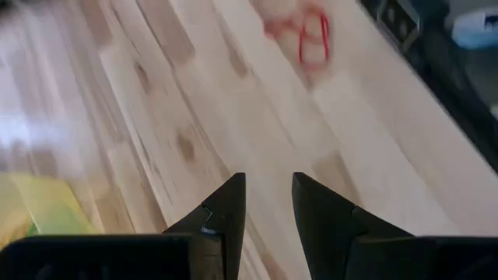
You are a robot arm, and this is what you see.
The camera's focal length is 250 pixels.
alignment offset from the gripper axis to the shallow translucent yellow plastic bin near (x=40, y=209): 10.0 inches left, 4.6 inches down
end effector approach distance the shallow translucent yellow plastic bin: 5.8 inches
